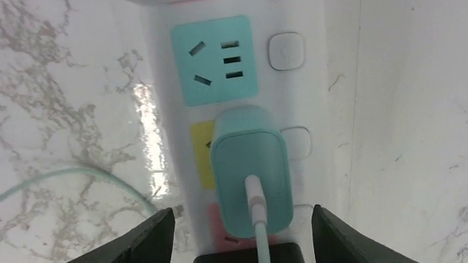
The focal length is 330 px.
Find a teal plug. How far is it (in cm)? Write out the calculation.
Position in the image: (247, 145)
Edge pixels: (215, 176), (288, 165)
Size in pixels = √((288 − 215)² + (176 − 165)²) = 74 px
Actual size ≈ 3.1 cm
Depth = focal length × actual size / size in pixels = 330 × 3.1 / 74 = 13.8 cm
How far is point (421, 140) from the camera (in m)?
0.193
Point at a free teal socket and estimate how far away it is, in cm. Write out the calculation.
Position in the image: (214, 50)
Edge pixels: (209, 21), (221, 101)
Size in pixels = √((221 − 209)² + (101 − 21)²) = 81 px
Actual size ≈ 4.0 cm
Depth = focal length × actual size / size in pixels = 330 × 4.0 / 81 = 16.3 cm
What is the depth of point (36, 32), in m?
0.160
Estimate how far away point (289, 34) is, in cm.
16.7
